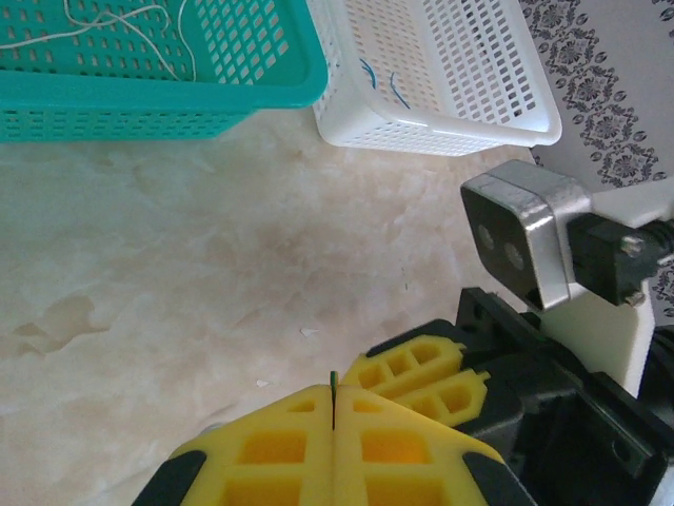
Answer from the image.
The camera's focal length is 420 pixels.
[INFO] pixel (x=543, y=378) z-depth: 137 mm
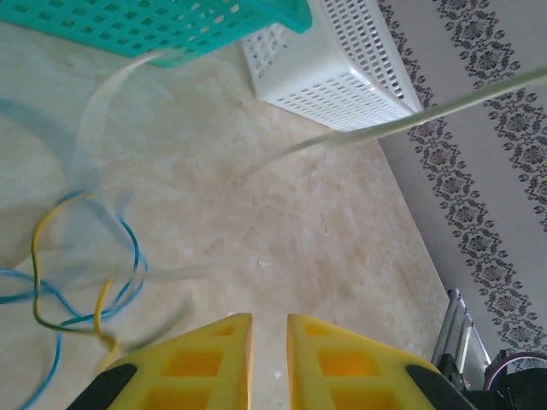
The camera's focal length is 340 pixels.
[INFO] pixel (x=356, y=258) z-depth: 382 mm
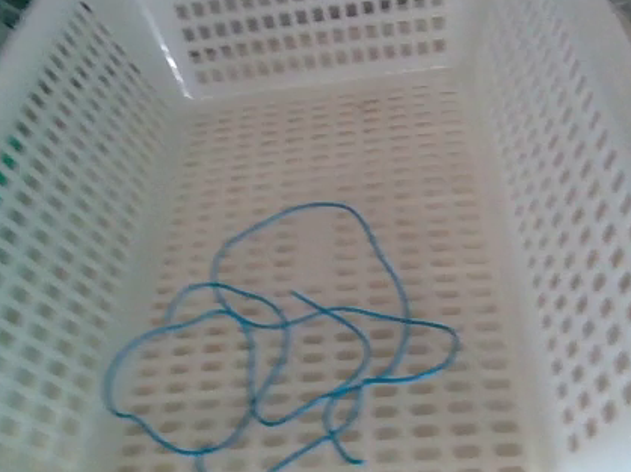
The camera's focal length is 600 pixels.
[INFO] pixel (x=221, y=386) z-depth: 265 mm
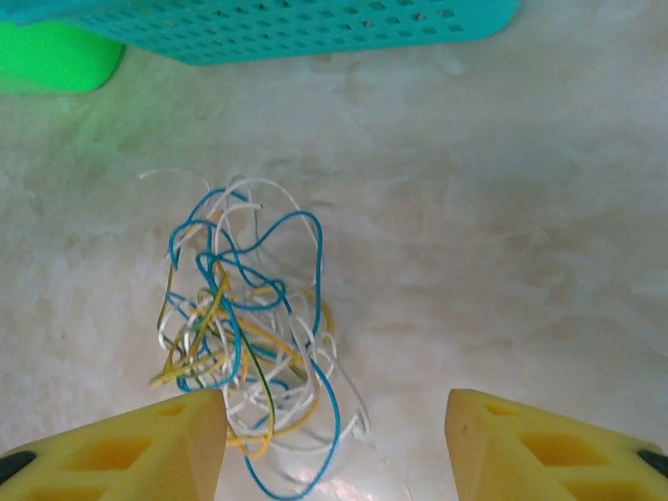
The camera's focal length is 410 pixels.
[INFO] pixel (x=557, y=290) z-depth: 146 mm
